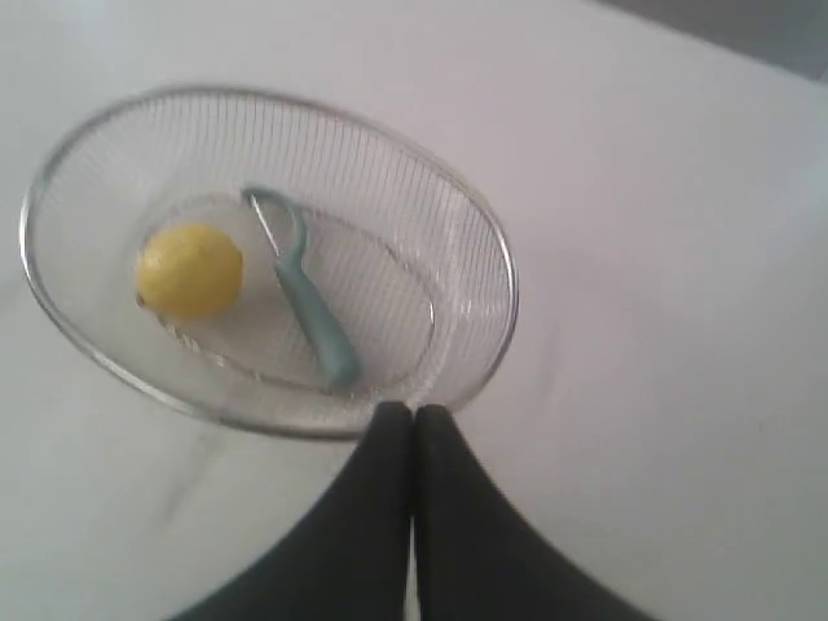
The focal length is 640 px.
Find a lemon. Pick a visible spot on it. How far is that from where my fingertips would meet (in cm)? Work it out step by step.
Where the fingertips would meet: pixel (410, 452), depth ~ 12.0 cm
Lemon: pixel (190, 265), depth ~ 39.4 cm
Ahead = object depth - fingertip depth = 39.4 - 12.0 = 27.4 cm
Right of the fingertips ~ -13.6 cm
Down from the fingertips ~ -4.3 cm
Distance = sqrt(ahead**2 + right**2 + down**2) = sqrt(27.4**2 + (-13.6)**2 + (-4.3)**2) = 30.9 cm
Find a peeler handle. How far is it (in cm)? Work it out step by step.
Location: (338, 356)
Edges: (303, 329), (333, 314)
Size in pixels = sqrt((333 - 303)**2 + (329 - 314)**2) = 34 px
Real size ~ 2.2 cm
Depth = focal length * real size / size in pixels = 640 * 2.2 / 34 = 41.4 cm
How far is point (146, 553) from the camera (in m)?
0.38
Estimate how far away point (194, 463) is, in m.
0.40
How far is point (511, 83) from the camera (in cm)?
56.3
